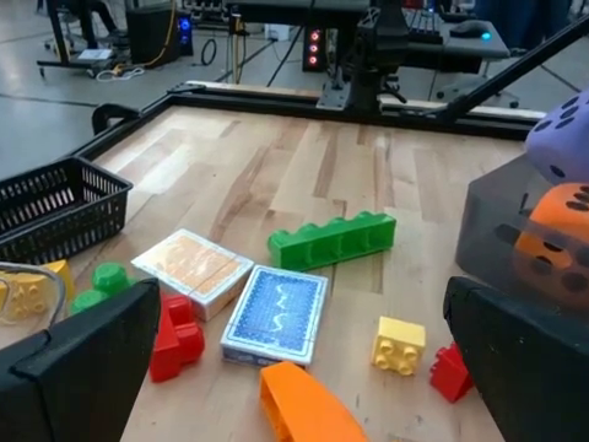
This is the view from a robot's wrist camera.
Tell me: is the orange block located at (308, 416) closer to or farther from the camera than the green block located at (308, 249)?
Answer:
closer
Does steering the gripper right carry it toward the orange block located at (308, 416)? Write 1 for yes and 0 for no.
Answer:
1
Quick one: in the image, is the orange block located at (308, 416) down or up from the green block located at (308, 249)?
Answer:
down
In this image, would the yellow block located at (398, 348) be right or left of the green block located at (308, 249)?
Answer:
right
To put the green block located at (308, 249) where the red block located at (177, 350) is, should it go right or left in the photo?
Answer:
left
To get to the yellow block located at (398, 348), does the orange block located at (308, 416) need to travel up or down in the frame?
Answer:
up
